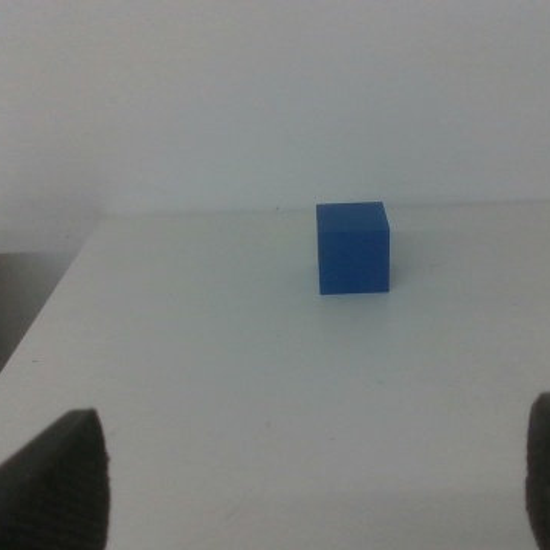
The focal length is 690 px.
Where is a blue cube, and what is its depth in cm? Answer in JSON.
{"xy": [353, 223], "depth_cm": 49.1}
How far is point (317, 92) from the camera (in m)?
0.595
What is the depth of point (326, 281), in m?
0.502
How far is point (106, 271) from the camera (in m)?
0.564
